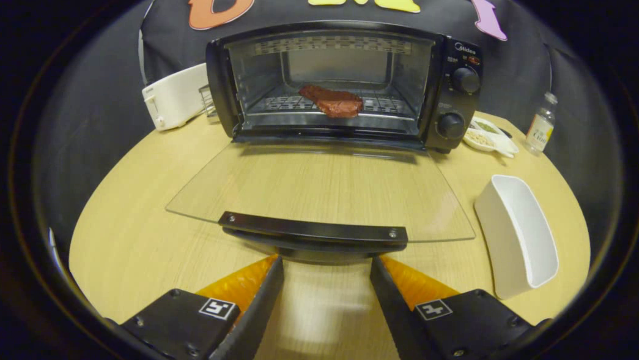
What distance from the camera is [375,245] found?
122 millimetres

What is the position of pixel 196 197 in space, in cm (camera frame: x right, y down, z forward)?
(-14.8, 2.3, 20.2)

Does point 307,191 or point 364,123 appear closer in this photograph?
point 307,191

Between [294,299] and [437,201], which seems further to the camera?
[437,201]

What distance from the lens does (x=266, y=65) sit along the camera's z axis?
12.79 inches

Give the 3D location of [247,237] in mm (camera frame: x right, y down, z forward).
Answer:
(-54, 48, 134)

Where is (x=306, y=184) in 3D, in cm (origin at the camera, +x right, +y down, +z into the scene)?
(-1.5, 0.6, 22.0)

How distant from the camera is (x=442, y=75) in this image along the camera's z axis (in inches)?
6.51

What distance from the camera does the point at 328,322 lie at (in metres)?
0.10

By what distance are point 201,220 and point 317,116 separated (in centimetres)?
22.0

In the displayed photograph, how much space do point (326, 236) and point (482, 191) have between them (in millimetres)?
183

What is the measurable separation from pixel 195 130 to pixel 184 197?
26.8 centimetres

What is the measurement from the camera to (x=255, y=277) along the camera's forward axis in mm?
107

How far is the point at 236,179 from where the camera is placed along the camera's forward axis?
230 mm

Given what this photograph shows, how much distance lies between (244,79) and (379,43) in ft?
0.76

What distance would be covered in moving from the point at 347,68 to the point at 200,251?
473 mm

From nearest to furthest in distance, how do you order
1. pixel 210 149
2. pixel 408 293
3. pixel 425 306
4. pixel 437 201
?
pixel 425 306
pixel 408 293
pixel 437 201
pixel 210 149

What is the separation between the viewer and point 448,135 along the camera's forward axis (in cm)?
21.0

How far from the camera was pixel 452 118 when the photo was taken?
196 mm

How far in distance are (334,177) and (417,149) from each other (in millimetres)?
123

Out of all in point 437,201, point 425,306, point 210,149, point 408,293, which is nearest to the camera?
point 425,306

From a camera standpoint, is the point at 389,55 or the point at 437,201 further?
the point at 389,55

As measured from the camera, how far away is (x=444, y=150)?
0.852 ft
